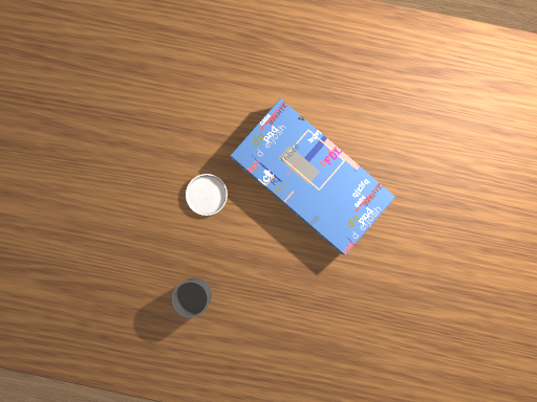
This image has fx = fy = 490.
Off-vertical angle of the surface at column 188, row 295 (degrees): 90 degrees
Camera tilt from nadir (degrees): 3 degrees
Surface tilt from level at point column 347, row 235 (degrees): 0 degrees
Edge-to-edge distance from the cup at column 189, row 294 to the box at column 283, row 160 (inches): 6 in
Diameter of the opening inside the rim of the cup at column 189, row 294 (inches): 2 in
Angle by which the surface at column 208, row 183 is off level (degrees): 1 degree
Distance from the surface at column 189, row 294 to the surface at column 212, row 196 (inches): 6 in
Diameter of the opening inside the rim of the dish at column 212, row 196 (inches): 2 in
